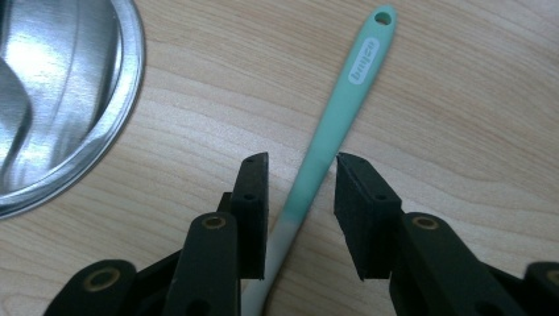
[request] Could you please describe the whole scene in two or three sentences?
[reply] A long mint-green utensil with a hole at the end of its handle lies on a light wood-grain surface, its lower end fading to a paler colour. Part of a shiny, round metal object is visible at the upper left. Two black jaws reach in from the bottom, one on either side of the utensil.
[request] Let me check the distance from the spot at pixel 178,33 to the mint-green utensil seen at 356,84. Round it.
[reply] 9 cm.
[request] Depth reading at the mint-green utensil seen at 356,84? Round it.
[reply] 12 cm.
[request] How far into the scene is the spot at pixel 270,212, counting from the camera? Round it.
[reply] 12 cm.
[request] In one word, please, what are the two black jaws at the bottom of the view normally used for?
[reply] Gripping
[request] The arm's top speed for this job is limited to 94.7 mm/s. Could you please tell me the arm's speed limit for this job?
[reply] The arm's speed limit for this job is 94.7 mm/s.
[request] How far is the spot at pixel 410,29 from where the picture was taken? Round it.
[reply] 14 cm.
